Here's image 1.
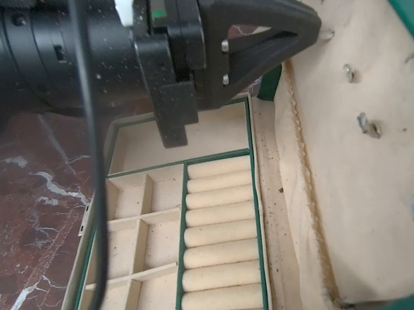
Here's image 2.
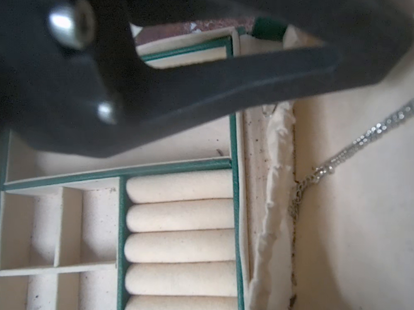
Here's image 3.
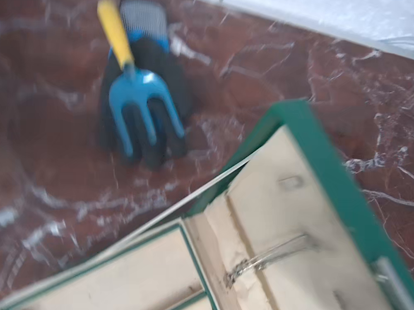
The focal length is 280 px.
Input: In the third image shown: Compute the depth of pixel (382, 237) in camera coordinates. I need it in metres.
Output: 0.135 m
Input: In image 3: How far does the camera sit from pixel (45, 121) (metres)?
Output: 0.383 m
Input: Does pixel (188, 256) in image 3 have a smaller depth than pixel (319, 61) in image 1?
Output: No
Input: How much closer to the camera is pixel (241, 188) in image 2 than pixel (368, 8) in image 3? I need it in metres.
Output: 0.329 m
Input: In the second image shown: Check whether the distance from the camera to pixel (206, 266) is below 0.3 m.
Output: Yes
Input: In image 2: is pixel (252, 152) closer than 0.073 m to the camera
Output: No
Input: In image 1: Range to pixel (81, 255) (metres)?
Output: 0.258 m
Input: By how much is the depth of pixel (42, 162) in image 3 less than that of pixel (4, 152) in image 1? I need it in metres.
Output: 0.125 m
